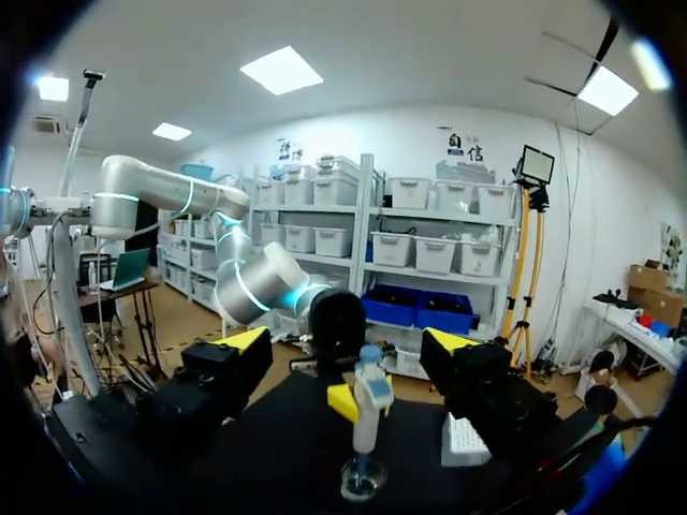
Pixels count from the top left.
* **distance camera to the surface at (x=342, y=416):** 42 centimeters
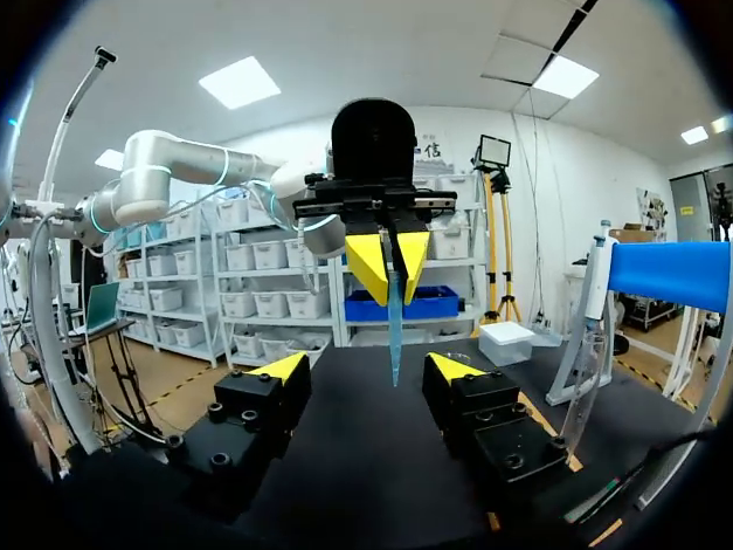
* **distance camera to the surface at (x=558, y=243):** 210 centimeters
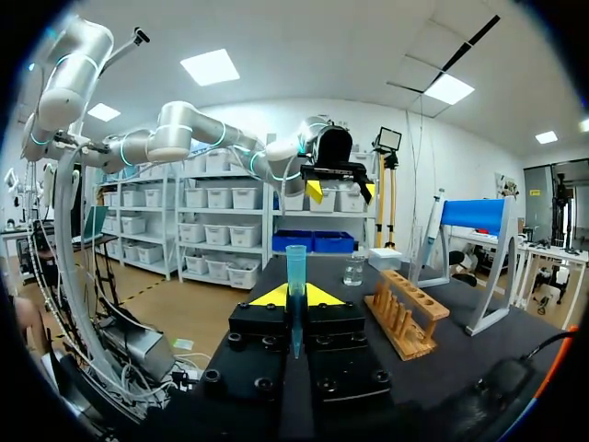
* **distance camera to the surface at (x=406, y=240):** 247 centimeters
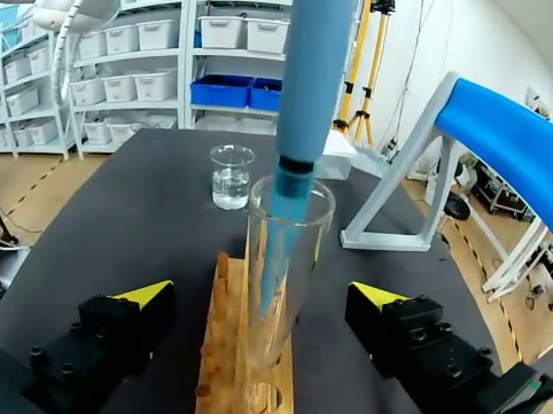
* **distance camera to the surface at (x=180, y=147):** 52 centimeters
